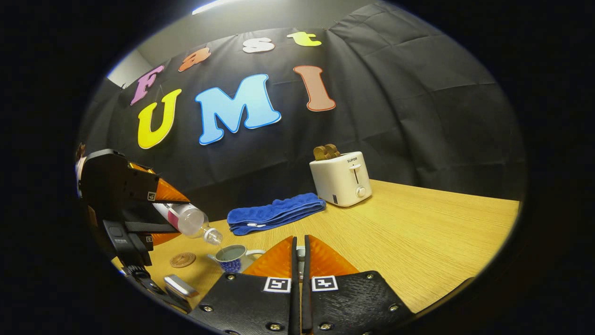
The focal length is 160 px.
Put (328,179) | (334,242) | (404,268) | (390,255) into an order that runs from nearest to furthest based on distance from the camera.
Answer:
(404,268) → (390,255) → (334,242) → (328,179)

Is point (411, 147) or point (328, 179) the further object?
point (411, 147)

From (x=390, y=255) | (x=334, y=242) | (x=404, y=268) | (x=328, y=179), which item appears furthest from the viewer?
(x=328, y=179)

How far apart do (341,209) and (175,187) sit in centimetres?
70.2

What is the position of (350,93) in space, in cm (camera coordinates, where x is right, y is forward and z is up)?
(28.0, 68.6, 45.2)

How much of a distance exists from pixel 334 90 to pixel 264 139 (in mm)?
478

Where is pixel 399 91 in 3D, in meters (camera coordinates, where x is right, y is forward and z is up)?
(0.446, 0.471, 0.384)

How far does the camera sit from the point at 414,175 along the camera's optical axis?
0.518 metres

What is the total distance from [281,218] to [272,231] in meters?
0.059

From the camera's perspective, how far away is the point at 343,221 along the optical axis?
13.16 inches

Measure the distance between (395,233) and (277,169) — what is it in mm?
509

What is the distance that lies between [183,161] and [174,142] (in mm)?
124

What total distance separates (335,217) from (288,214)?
14.3 centimetres

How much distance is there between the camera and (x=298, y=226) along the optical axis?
1.249 ft

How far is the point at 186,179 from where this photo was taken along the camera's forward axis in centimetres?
53.9

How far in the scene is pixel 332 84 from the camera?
694 millimetres

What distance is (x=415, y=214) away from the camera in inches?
9.12

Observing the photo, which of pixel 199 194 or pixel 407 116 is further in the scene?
pixel 199 194

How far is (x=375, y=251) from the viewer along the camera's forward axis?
18.0 cm

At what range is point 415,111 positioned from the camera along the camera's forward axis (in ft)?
1.443

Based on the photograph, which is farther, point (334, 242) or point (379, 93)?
point (379, 93)

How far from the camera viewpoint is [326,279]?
59 mm

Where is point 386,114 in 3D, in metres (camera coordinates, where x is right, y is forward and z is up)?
(0.406, 0.567, 0.281)
